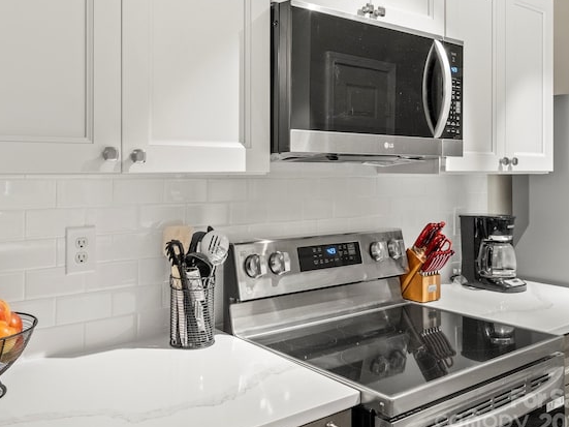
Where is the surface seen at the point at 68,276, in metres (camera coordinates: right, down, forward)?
(-0.58, 0.17, 1.55)

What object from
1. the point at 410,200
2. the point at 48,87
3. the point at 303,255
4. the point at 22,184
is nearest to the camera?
the point at 48,87

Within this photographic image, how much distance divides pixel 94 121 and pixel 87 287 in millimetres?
554

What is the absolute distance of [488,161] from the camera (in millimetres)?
2143

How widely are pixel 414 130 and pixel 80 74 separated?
0.97m

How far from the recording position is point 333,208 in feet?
6.92

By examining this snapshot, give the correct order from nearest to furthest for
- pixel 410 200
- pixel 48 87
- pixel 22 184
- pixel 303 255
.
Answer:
pixel 48 87 → pixel 22 184 → pixel 303 255 → pixel 410 200

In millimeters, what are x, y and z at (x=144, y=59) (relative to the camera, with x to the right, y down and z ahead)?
(-317, -347, 1292)

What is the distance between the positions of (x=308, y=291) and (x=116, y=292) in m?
0.62

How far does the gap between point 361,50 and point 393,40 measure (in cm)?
13

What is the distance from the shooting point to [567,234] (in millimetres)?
2557

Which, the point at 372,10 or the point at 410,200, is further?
the point at 410,200

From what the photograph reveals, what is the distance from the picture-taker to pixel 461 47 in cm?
188

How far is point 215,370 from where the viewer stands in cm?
143

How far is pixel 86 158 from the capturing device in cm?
122

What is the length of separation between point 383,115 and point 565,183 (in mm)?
1329

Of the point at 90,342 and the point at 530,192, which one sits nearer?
the point at 90,342

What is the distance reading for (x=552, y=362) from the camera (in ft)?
5.67

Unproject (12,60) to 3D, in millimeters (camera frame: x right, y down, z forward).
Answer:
(-535, -301, 1131)

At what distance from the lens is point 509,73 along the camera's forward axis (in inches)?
86.8

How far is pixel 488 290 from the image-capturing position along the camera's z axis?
2388 millimetres

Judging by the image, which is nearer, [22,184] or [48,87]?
[48,87]
